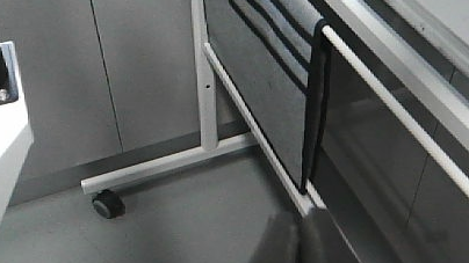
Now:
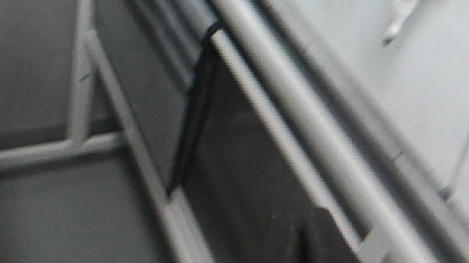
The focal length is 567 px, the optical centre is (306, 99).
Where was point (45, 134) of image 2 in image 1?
[181, 143]
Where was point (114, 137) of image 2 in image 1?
[242, 138]
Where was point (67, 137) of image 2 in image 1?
[201, 143]
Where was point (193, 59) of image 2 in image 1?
[306, 56]
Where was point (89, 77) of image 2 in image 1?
[211, 85]
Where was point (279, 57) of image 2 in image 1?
[391, 42]
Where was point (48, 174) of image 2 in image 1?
[189, 179]
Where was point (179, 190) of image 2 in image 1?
[309, 182]
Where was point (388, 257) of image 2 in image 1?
out of view
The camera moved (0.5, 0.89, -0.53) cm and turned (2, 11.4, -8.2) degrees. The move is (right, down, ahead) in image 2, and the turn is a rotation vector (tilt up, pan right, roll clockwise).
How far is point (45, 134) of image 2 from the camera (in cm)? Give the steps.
Match in image 1: (181, 143)
Lens distortion: small
Corrected for the turn = (181, 143) rotated by (-2, -11.4, 8.2) degrees = (48, 139)
Shift in y = 139 - 134 = 5 px, too small to triangulate
Depth ≈ 121.3 cm
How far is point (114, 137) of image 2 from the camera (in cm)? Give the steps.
Match in image 1: (242, 138)
Lens distortion: small
Corrected for the turn = (242, 138) rotated by (-2, -11.4, 8.2) degrees = (117, 142)
Shift in y = 142 - 137 = 5 px, too small to triangulate
Depth ≈ 128.6 cm
